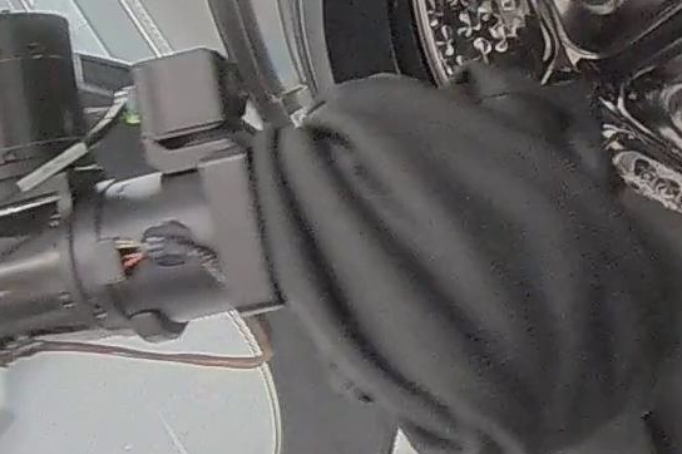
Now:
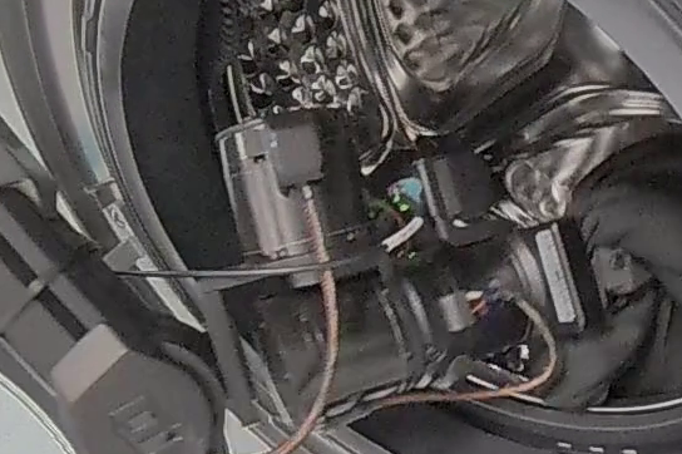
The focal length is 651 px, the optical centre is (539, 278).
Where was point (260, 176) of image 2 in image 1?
moved
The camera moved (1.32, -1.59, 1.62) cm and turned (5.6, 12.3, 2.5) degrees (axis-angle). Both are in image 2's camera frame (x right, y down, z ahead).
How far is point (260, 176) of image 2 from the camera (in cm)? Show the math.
Same point in image 1: it moved, so can't triangulate
Depth by eye ≈ 23.7 cm
